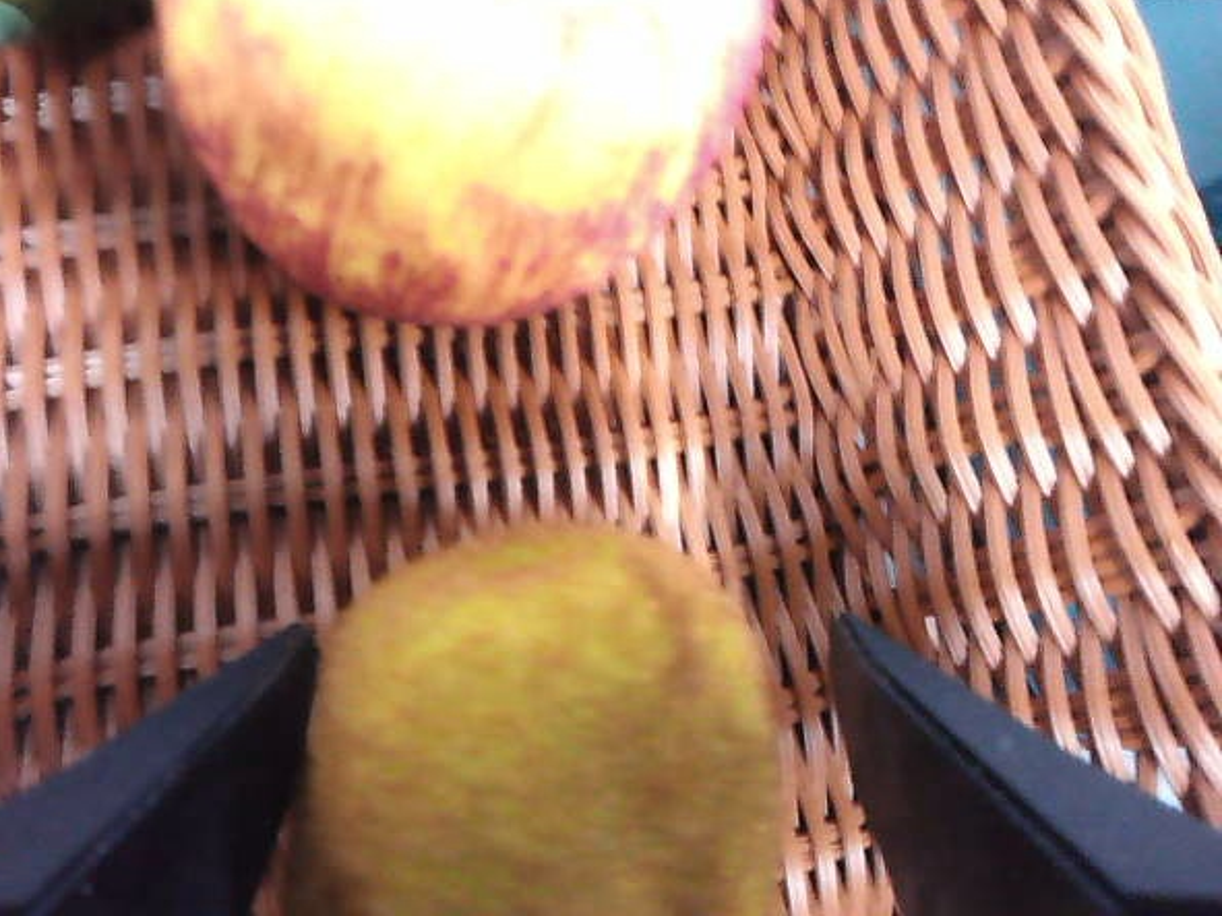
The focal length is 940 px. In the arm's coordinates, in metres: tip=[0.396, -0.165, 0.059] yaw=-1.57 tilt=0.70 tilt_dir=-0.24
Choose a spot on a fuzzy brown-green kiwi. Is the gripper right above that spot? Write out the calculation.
Fuzzy brown-green kiwi: pixel (542, 733)
Spot straight below the gripper: (583, 646)
Gap right in the image: about -0.010 m
Gap up in the image: about -0.011 m
Image right, in the arm's axes = (cos(yaw), sin(yaw)) = (cos(-1.57), sin(-1.57)) = (0.001, -1.000)
Image up, in the arm's axes = (-sin(yaw), cos(yaw)) = (1.000, 0.001)
Move = gap right * image right + gap up * image up = -0.010 * (0.001, -1.000) + (-0.011) * (1.000, 0.001) = (-0.011, 0.010) m
Goal = tip + move = (0.396, -0.165) + (-0.011, 0.010) = (0.385, -0.155) m
Length of the move = sqrt((-0.011)^2 + 0.010^2) = 0.015 m
Lined up (within 0.02 m)? 0.015 < 0.02, so yes
